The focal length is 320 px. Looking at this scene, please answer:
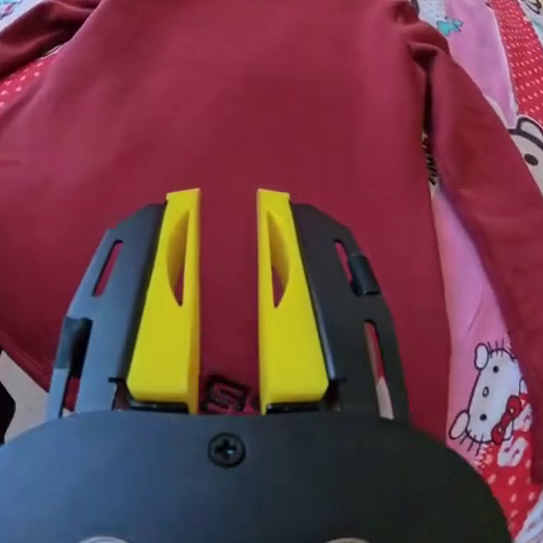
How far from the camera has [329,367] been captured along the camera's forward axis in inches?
2.84

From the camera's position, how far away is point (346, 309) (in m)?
0.083

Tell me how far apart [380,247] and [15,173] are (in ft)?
1.074

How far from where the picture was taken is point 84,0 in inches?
11.37

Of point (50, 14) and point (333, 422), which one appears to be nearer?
point (333, 422)

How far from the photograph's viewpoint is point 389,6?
1.120 feet

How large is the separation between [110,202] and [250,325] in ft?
0.475

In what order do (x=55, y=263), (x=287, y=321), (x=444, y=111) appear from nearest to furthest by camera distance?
(x=287, y=321) < (x=55, y=263) < (x=444, y=111)

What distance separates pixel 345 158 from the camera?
10.75 inches

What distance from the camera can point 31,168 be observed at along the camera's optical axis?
0.738 ft

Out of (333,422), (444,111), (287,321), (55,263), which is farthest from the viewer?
(444,111)

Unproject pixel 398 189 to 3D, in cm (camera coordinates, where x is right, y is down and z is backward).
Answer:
(11.3, -6.8, -26.6)

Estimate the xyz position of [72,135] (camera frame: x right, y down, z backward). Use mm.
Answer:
(-182, -119, -237)

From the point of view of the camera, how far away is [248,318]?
224 mm

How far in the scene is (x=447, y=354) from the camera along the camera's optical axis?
0.754ft

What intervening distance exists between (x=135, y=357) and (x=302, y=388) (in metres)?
0.037

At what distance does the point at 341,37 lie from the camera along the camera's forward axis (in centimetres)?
32.7

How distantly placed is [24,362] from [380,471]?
0.273 m

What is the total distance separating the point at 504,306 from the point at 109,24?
0.506m

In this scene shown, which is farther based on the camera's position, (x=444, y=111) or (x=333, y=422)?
(x=444, y=111)

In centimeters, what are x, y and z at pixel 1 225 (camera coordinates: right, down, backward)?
(-23.1, -2.8, -21.2)

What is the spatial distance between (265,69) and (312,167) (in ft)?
0.430
